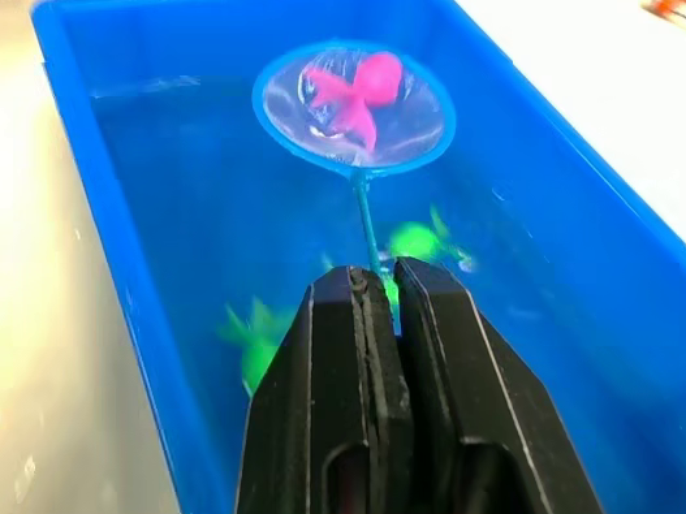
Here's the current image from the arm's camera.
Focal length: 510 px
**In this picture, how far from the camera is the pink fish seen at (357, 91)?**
~20 cm

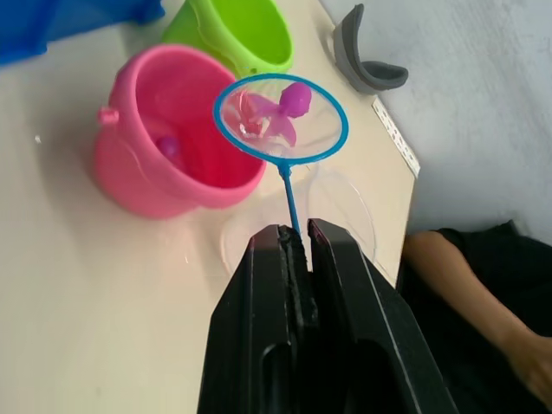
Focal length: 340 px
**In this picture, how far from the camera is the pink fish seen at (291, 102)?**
~20 cm

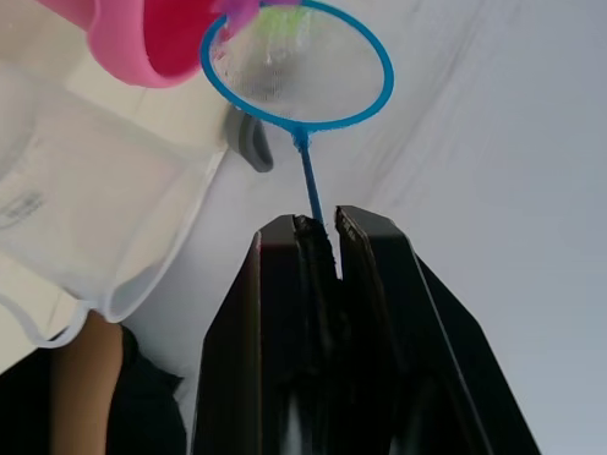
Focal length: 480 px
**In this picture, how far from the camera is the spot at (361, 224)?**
~8 cm

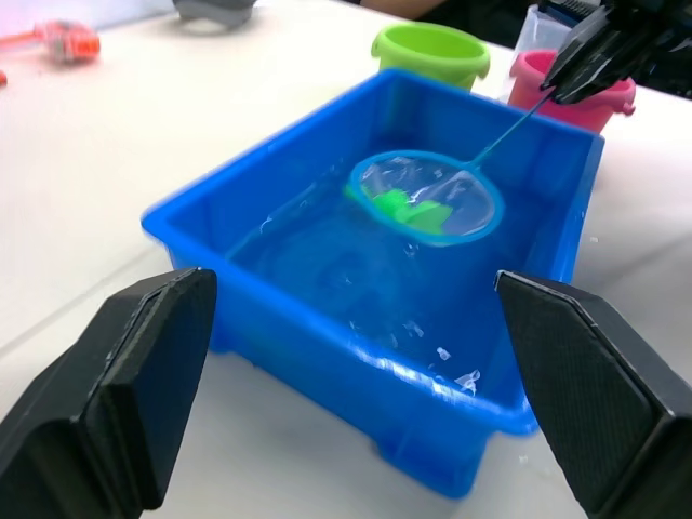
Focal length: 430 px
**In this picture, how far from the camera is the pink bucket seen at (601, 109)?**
~38 cm

